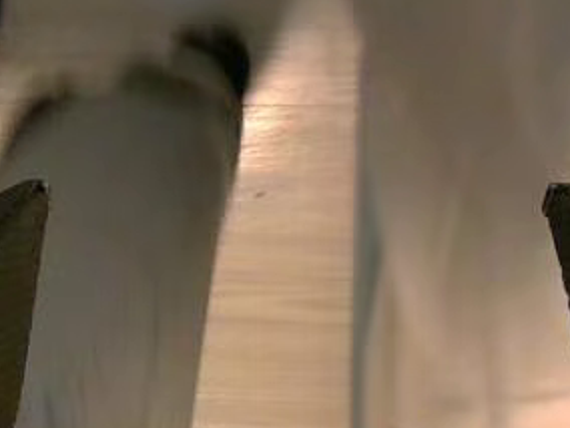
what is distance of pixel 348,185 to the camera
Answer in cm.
63.6
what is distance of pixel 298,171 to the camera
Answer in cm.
62.7
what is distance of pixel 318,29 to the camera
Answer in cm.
60.9
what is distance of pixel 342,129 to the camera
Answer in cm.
62.3
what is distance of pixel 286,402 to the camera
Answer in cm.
68.3
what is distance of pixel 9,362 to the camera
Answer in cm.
9.3
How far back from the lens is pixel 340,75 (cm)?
61.3
